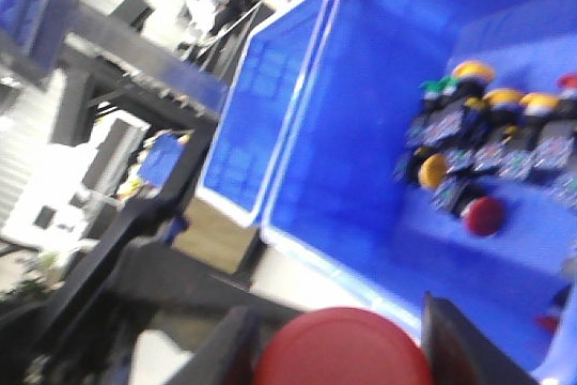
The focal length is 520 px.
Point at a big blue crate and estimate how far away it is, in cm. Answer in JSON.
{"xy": [264, 95], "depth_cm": 103.9}
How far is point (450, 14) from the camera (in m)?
0.624
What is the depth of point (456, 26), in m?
0.639
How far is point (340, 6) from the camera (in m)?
0.589
